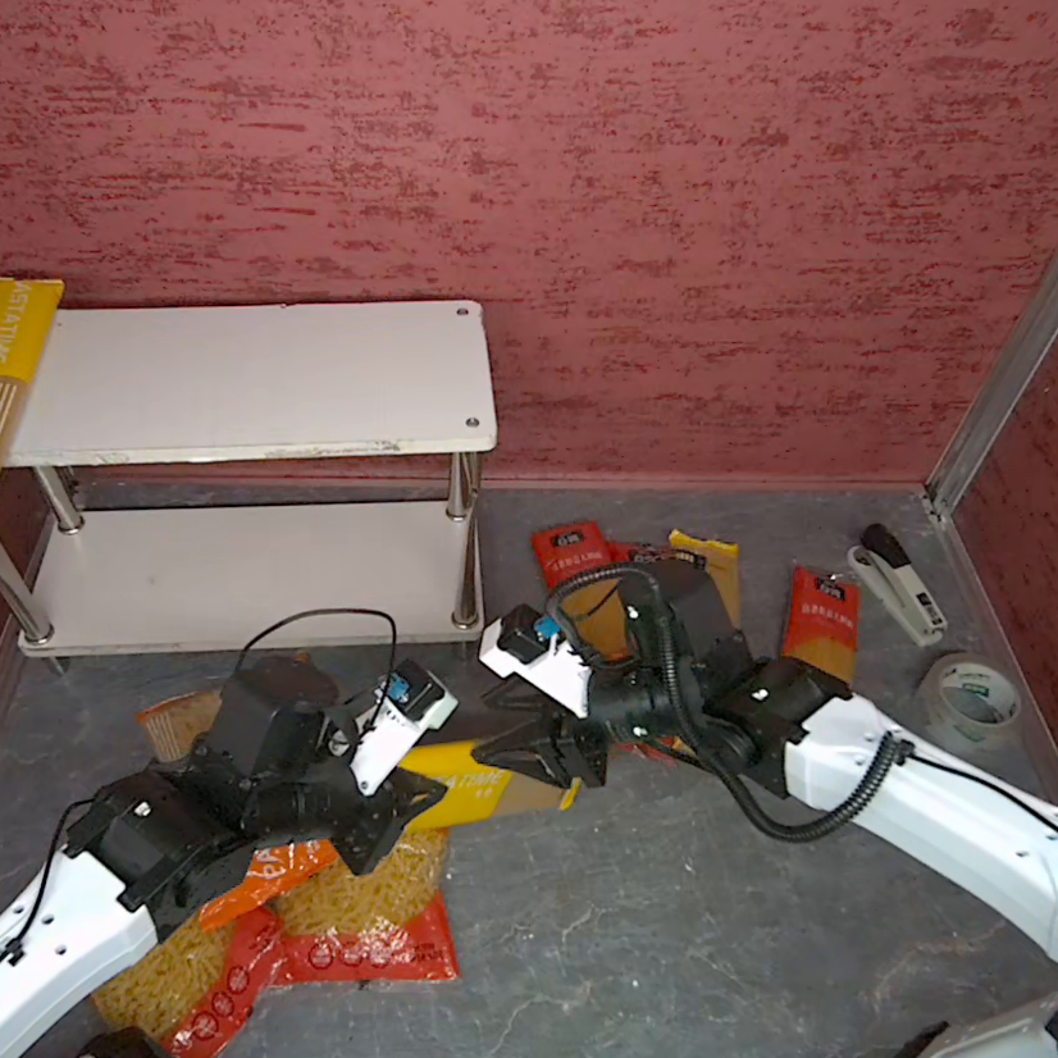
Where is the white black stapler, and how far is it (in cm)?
(875, 555), 111.7 cm
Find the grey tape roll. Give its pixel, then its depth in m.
(970, 701), 1.030 m
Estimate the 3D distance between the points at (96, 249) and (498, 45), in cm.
47.7
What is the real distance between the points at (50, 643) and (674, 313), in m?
0.779
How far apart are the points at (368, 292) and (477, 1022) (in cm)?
75.0
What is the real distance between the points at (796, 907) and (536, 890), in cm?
25.0
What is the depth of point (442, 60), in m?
0.840
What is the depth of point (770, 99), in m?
0.873
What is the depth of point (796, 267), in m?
1.015
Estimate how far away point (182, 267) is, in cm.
101.1
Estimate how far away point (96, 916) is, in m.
0.482
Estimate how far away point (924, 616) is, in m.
1.069
